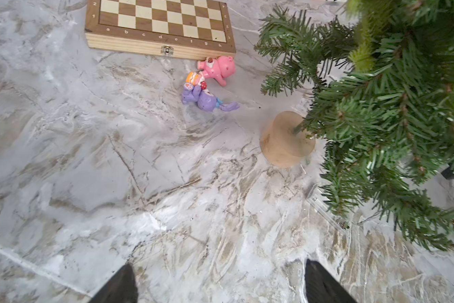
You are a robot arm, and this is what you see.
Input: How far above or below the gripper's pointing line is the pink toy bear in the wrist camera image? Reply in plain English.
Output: In the end effector's frame, the pink toy bear's up/down displacement from the approach line is 1.9 cm up.
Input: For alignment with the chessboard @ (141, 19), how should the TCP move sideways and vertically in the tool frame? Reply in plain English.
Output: Lining up the fingers on the chessboard means moving them 13.1 cm to the left and 9.0 cm up.
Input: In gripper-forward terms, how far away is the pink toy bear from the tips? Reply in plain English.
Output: Ignoring sideways offset, the pink toy bear is ahead of the fingertips along the gripper's pointing direction by 34.2 cm.
